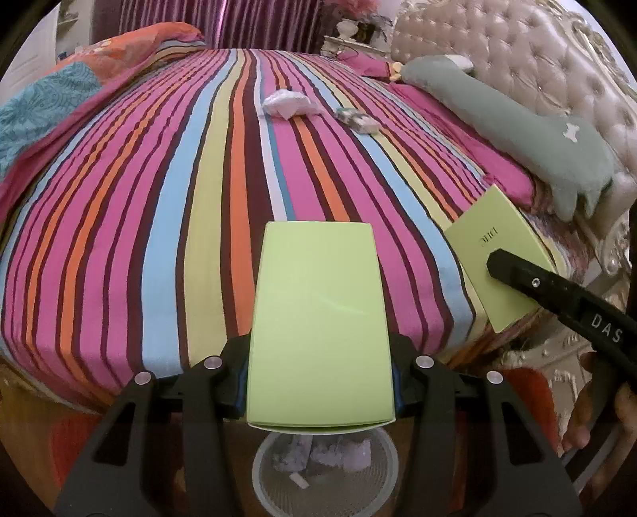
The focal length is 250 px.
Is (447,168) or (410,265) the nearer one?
(410,265)

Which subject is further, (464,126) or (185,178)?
(464,126)

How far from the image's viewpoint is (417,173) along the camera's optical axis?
34.2 cm

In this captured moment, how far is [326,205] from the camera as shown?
0.246m

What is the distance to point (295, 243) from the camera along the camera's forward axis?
0.320ft

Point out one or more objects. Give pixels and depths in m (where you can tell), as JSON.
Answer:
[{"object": "bed", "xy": [139, 239], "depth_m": 0.175}, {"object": "white mesh bin", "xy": [261, 473]}, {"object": "small packet", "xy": [358, 119], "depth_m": 0.367}, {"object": "white wad", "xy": [287, 103], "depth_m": 0.326}, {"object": "green pillow", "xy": [518, 131]}]

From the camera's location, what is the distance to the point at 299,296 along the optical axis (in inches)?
3.35

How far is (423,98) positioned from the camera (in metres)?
0.633

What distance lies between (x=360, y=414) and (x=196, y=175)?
0.866 ft

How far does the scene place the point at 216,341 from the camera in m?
0.156

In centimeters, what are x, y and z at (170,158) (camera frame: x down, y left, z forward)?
(-12.3, 18.1, 24.4)

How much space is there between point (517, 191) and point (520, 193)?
0.42 inches

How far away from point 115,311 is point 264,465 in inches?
13.48

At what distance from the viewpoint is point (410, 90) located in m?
0.683

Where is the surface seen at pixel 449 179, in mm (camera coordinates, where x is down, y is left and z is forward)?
(-135, -227, 363)

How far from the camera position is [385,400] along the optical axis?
66 mm

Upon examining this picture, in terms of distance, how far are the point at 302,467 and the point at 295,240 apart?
0.563m

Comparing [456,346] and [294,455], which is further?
[294,455]
